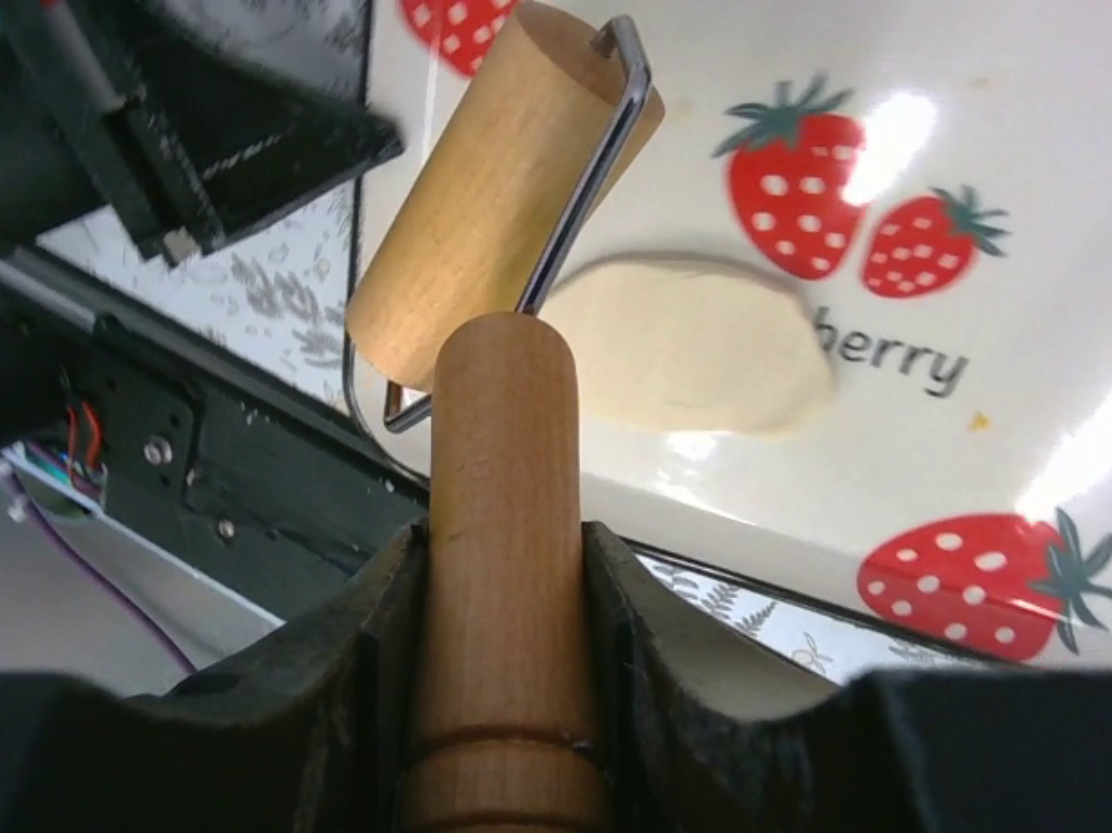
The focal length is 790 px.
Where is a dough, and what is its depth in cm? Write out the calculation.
Location: (687, 330)
Edges: (684, 429), (691, 259)
Apparent span = sqrt((691 - 684)^2 + (429 - 259)^2) = 170 px
True span: about 6.6 cm
Distance from the camera = focal length * true span / apparent span = 790 * 6.6 / 170 = 30.7 cm
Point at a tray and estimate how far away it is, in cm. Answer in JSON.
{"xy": [1018, 497], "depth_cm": 28.4}
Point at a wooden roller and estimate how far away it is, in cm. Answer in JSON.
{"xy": [506, 801], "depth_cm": 9.9}
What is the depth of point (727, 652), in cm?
8.6
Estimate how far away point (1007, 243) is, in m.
0.25
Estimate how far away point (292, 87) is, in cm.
26.6
